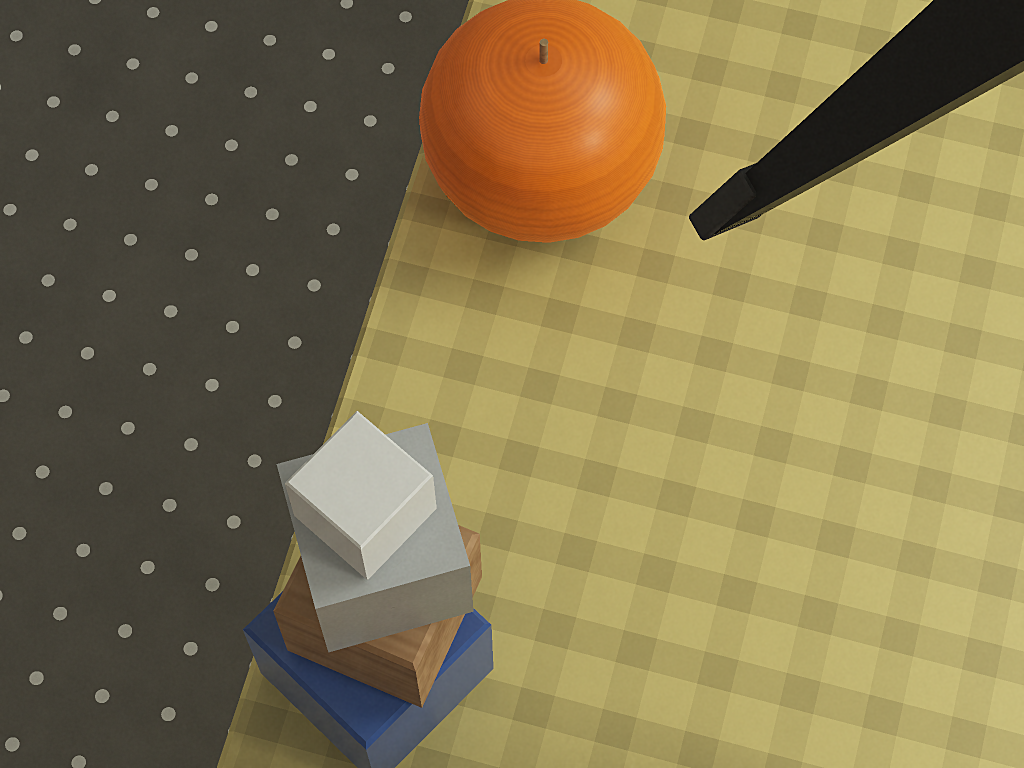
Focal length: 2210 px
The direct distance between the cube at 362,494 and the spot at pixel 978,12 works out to 20.3 centimetres.
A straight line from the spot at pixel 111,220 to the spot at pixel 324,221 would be 15.6 centimetres long.
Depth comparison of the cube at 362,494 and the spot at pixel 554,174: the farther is the spot at pixel 554,174.
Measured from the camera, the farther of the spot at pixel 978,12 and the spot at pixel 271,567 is the spot at pixel 271,567.
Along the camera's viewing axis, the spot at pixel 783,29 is 73.5 centimetres out.
